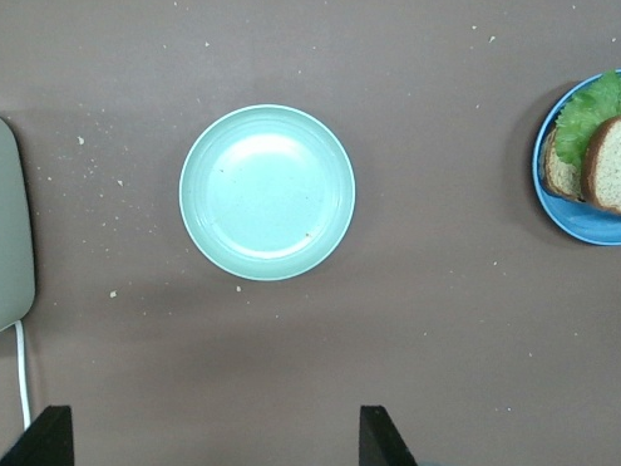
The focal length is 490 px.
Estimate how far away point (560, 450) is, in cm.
62.2
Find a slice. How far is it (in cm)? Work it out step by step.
Pixel: (614, 166)
Endpoints: (613, 118), (613, 211)
Size in the image = 211 - 118 = 93 px
True size: about 9.8 cm
Depth = focal length * true size / size in the image = 490 * 9.8 / 93 = 51.6 cm
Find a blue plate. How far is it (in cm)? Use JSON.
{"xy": [597, 226], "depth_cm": 57.2}
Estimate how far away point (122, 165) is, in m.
0.56
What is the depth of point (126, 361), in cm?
60.0
